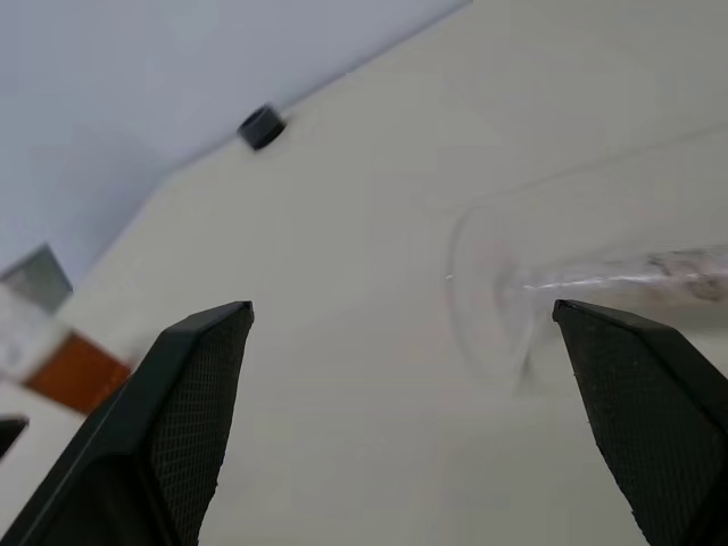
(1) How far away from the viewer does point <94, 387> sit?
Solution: 36.5 cm.
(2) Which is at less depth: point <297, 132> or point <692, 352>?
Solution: Point <692, 352>.
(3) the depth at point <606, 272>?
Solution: 16.7 cm.
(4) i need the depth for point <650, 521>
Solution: 6.9 cm.
